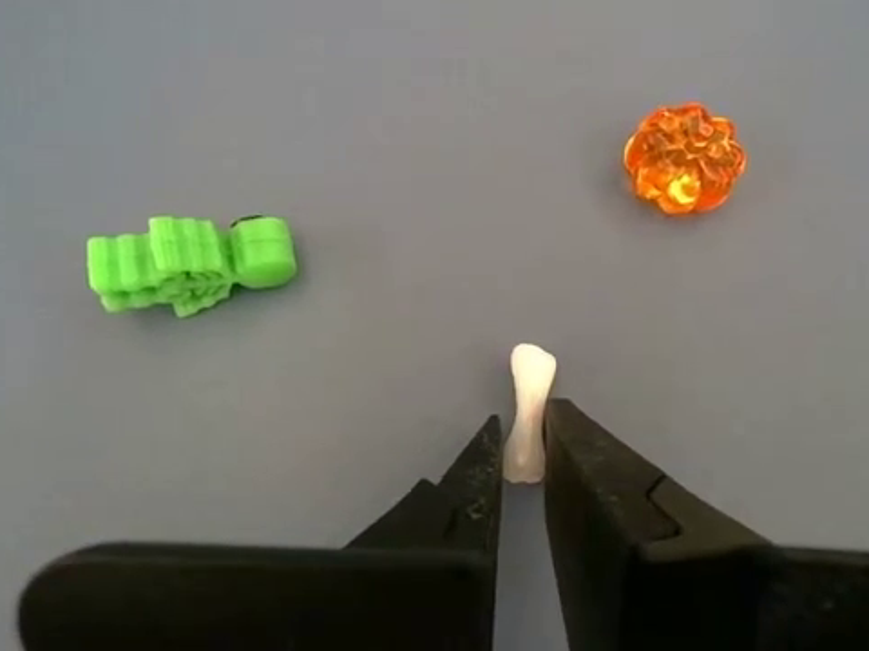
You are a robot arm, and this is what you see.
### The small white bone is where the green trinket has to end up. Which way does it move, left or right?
right

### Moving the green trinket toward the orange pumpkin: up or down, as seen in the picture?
up

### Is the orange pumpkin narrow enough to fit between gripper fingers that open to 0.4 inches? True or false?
False

